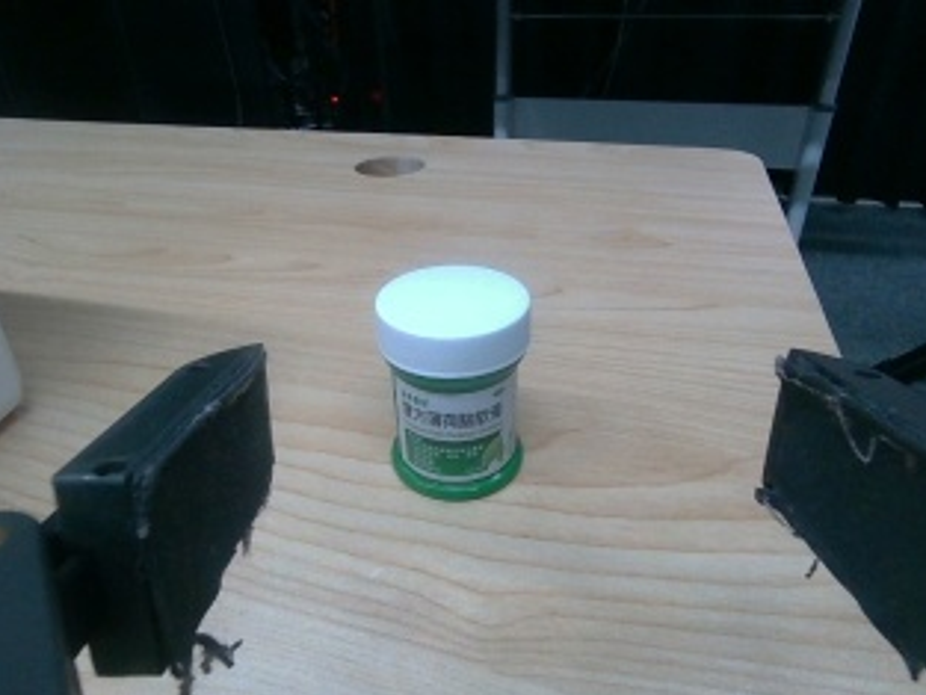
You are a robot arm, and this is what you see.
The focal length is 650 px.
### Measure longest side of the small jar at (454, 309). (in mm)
65 mm.

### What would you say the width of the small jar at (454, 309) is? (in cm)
3.2 cm.

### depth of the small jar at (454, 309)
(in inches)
6.5 in.

